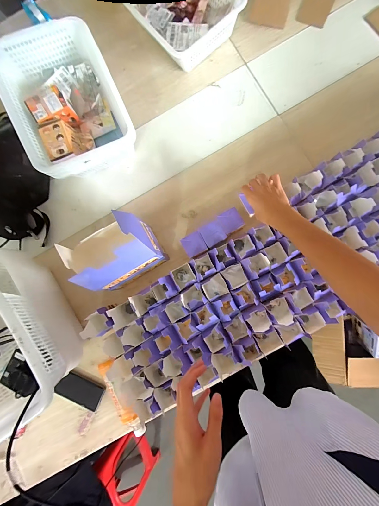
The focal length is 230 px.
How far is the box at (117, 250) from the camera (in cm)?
58.8
